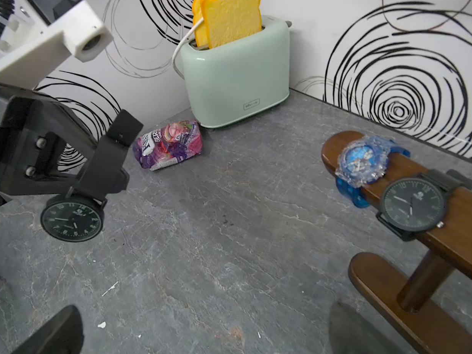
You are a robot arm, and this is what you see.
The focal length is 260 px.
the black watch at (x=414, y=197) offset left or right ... Right by 16 centimetres
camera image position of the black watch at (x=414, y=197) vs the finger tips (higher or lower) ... Higher
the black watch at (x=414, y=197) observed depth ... 20 centimetres
